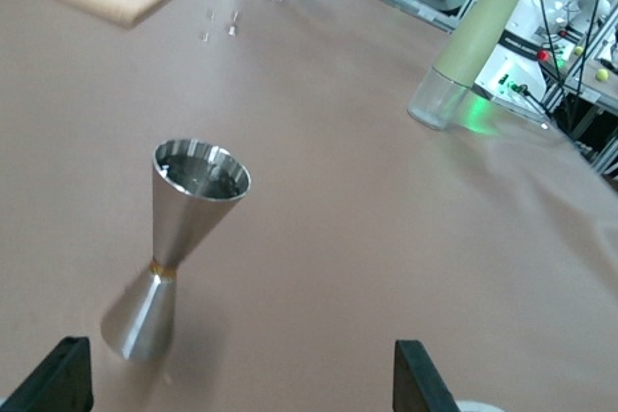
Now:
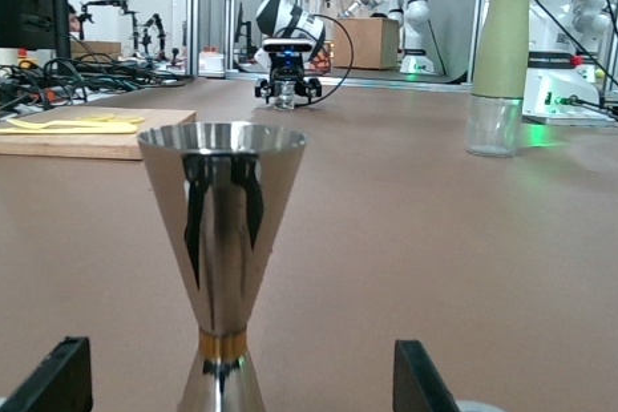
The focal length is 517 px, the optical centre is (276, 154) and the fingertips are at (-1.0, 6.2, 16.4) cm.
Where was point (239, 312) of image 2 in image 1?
[178, 257]
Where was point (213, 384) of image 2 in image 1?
[150, 285]
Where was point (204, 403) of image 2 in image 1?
[142, 292]
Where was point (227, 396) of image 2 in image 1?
[157, 296]
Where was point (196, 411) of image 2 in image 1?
[136, 295]
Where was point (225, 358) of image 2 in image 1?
[162, 277]
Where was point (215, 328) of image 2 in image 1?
[162, 262]
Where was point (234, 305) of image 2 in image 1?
[177, 254]
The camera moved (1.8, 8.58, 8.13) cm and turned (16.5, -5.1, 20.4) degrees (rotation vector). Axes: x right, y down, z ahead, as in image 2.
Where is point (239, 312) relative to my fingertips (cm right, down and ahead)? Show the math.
Match in image 1: (178, 257)
Lens distortion: small
With the camera's turn undone = (178, 257) rotated by (-16.5, 5.1, -20.4) degrees = (290, 445)
Shift in y = 445 - 312 = 133 px
Pixels from centre = 445 - 154 = 291 px
Depth = (focal length * move down - pixels from centre * move ahead) / shift = (517 * 8.58 - 291 * 8.13) / 133 = (4435.86 - 2365.83) / 133 = 2070.03 / 133 = 15.6 cm
Right of the camera = (x - centre x) * depth / focal length = (239 - 276) * 15.6 / 517 = -1.1 cm
Down from the camera = (y - centre y) * depth / focal length = (312 - 154) * 15.6 / 517 = 4.8 cm
Offset = (right, down, depth) - fingertips = (-1.1, 4.8, 15.6) - (-1.0, 6.2, 16.4) = (-0.1, -1.4, -0.8) cm
Would the fingertips close on that exact spot? maybe
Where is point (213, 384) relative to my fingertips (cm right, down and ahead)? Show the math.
Match in image 1: (150, 285)
Lens distortion: small
With the camera's turn undone = (150, 285) rotated by (-16.5, 5.1, -20.4) degrees = (272, 489)
Shift in y = 489 - 384 = 105 px
Pixels from centre = 489 - 154 = 335 px
Depth = (focal length * move down - pixels from centre * move ahead) / shift = (517 * 8.58 - 335 * 8.13) / 105 = (4435.86 - 2723.55) / 105 = 1712.31 / 105 = 16.3 cm
Right of the camera = (x - centre x) * depth / focal length = (213 - 276) * 16.3 / 517 = -2.0 cm
Down from the camera = (y - centre y) * depth / focal length = (384 - 154) * 16.3 / 517 = 7.3 cm
Offset = (right, down, depth) - fingertips = (-2.0, 7.3, 16.3) - (-1.0, 6.2, 16.4) = (-1.0, 1.1, -0.1) cm
Would the fingertips close on that exact spot? maybe
